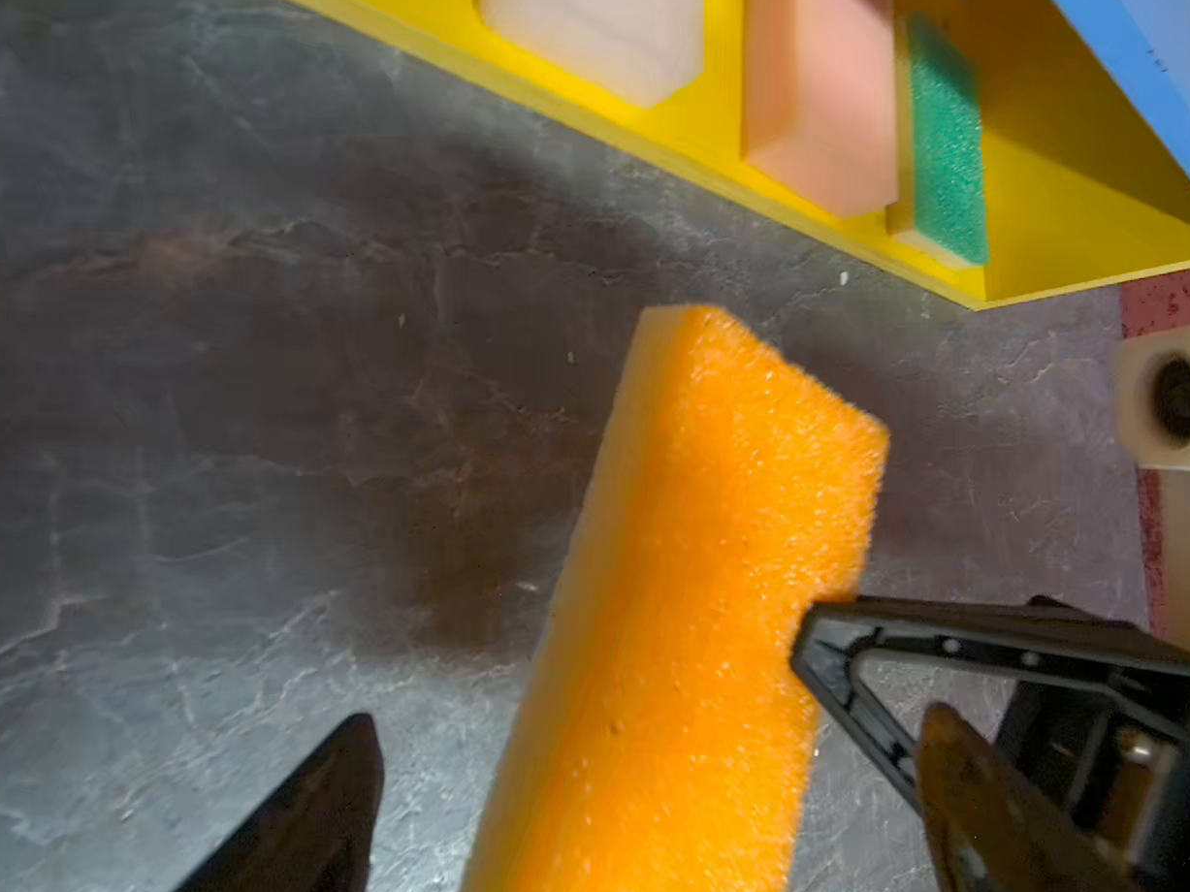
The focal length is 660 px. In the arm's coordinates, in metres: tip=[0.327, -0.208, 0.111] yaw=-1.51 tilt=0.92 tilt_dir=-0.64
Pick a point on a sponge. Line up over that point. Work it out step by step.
Sponge: pixel (684, 650)
Where the gripper would land: (547, 709)
Error right in the image ≈ 0.026 m
Error up in the image ≈ 0.006 m
Image right, in the arm's axes = (cos(yaw), sin(yaw)) = (cos(-1.51), sin(-1.51)) = (0.061, -0.998)
Image up, in the arm's axes = (-sin(yaw), cos(yaw)) = (0.998, 0.061)
Move = error right × image right + error up × image up = 0.026 × (0.061, -0.998) + 0.006 × (0.998, 0.061) = (0.008, -0.026) m
New position = tip + move = (0.327, -0.208) + (0.008, -0.026) = (0.335, -0.234) m
Length of the move = √(0.008² + (-0.026)²) = 0.027 m
Lined up to begin with (within 0.02 m)? 0.027 ≥ 0.02, so no
